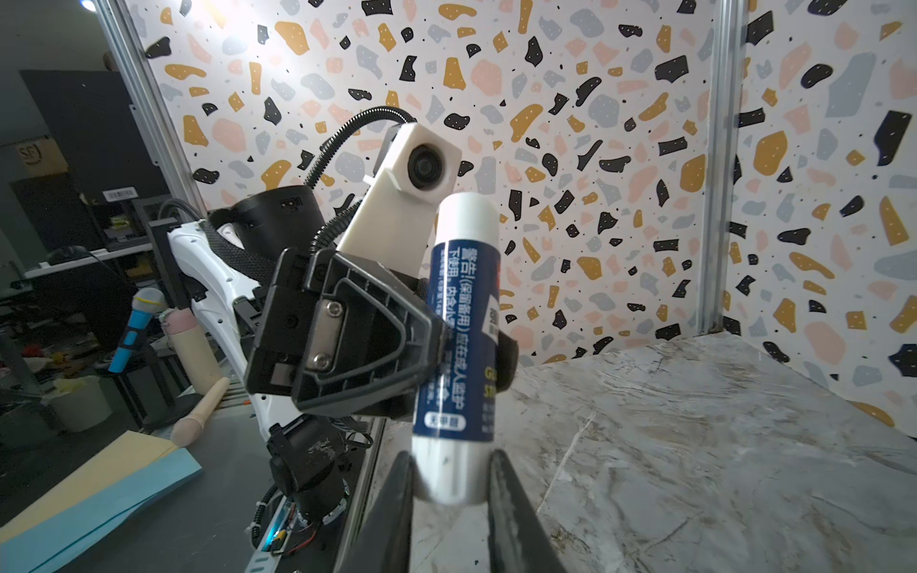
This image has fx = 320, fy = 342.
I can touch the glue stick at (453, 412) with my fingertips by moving zero centimetres right, two centimetres up and zero centimetres forward.
